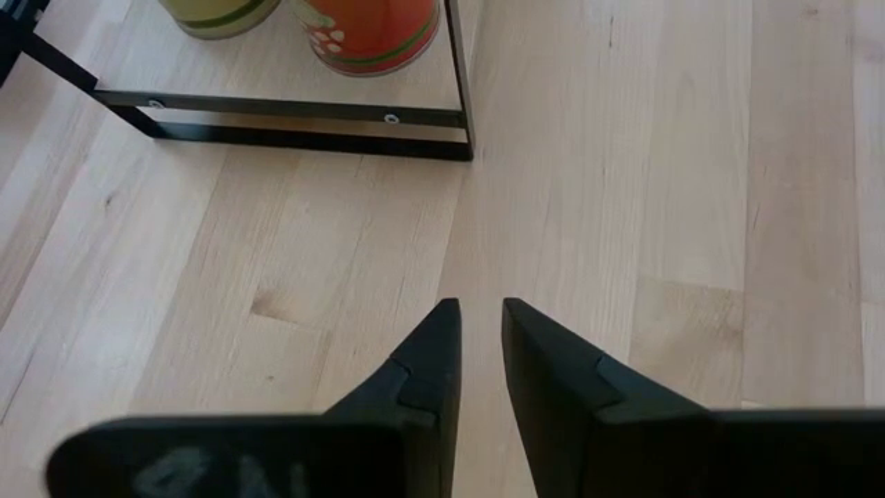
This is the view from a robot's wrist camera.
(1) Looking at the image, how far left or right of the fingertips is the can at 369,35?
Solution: Left by 42 mm.
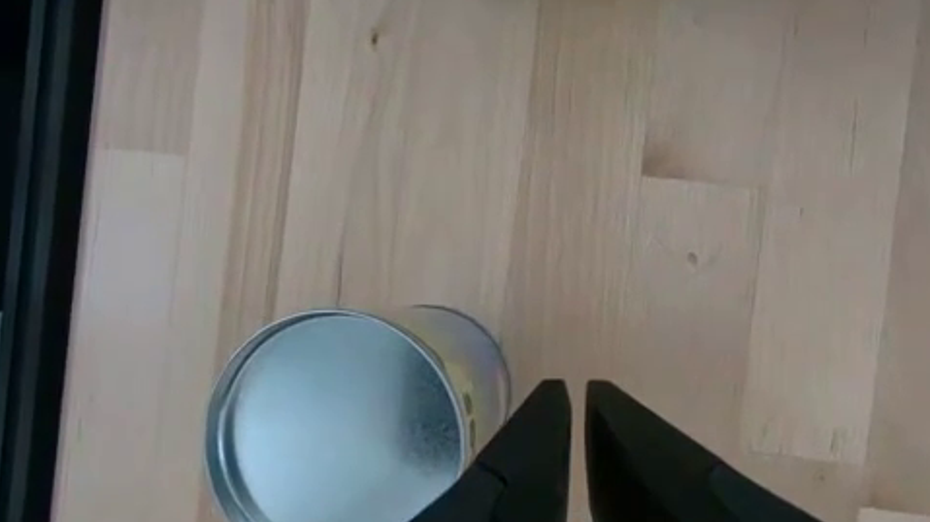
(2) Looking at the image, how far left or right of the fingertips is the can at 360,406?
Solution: Left by 51 mm.
